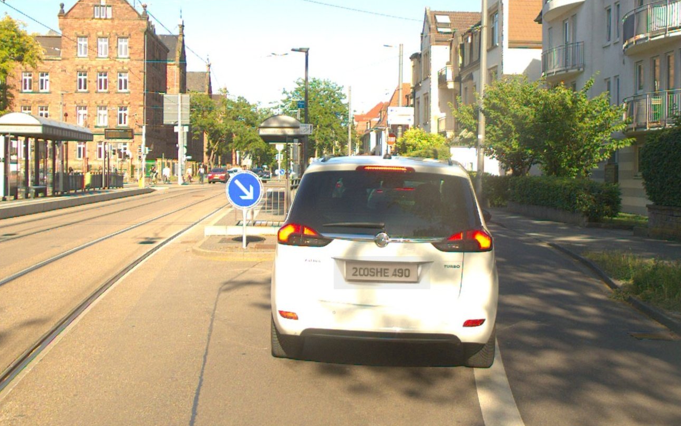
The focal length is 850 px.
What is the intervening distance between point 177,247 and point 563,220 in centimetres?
1311

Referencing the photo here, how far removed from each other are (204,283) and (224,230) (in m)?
6.20

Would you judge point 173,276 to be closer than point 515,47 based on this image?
Yes

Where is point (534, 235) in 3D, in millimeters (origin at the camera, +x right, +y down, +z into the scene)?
(4835, 531, 21188)

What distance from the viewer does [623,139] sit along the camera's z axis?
2793cm

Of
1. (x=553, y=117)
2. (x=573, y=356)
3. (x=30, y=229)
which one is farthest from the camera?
(x=553, y=117)

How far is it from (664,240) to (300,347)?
43.4 ft

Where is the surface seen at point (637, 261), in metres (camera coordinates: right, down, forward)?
(4.63, 0.72, 13.29)

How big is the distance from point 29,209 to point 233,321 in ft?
67.5

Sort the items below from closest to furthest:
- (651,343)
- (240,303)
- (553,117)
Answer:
(651,343)
(240,303)
(553,117)

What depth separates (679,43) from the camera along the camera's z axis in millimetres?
26654

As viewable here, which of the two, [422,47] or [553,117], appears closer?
[553,117]

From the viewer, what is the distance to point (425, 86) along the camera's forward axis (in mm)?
69410

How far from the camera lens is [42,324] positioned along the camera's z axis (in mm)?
8513

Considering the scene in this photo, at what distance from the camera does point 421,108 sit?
7149 centimetres

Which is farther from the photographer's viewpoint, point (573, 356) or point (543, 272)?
point (543, 272)

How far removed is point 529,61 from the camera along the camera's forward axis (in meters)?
49.5

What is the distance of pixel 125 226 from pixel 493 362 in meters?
17.5

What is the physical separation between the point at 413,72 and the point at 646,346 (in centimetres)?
6915

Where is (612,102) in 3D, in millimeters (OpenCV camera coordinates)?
(10807, -4152, 33415)

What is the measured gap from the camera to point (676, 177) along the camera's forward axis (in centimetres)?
1778

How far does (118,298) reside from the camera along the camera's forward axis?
10.1 metres

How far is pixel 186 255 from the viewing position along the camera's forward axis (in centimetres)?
1500
